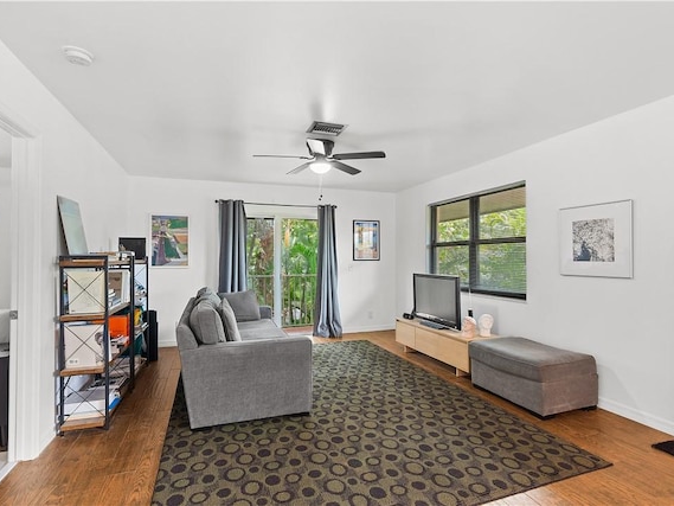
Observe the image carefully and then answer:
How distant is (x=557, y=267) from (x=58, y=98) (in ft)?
14.3

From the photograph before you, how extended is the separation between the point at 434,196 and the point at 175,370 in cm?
409

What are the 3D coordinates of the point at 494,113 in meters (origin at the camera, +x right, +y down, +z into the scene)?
(1.27, -1.12, 3.04)

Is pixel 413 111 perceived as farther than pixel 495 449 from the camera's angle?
Yes

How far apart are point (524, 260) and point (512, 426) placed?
74.6 inches

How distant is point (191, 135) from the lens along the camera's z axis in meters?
3.61

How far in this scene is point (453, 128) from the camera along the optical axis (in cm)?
340

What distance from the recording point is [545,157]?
12.2ft

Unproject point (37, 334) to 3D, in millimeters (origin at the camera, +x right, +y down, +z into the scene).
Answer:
(-1908, 520, 2450)

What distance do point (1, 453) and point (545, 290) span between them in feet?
14.7

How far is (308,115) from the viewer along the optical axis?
3.10 meters

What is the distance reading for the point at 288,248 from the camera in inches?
243

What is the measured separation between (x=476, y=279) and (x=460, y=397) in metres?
1.83

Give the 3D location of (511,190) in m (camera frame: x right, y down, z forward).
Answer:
(1.99, -0.72, 4.31)

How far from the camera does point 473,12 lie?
178cm

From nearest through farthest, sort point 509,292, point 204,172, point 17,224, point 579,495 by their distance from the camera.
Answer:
1. point 579,495
2. point 17,224
3. point 509,292
4. point 204,172

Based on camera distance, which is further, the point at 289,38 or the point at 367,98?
the point at 367,98

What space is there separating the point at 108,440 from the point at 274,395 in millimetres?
1158

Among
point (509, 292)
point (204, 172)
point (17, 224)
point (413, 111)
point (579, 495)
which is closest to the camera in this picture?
point (579, 495)

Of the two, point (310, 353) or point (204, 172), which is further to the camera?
point (204, 172)

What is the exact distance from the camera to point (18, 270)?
2412 mm

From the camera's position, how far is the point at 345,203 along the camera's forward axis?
6.37 m

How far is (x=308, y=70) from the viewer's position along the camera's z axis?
2358mm
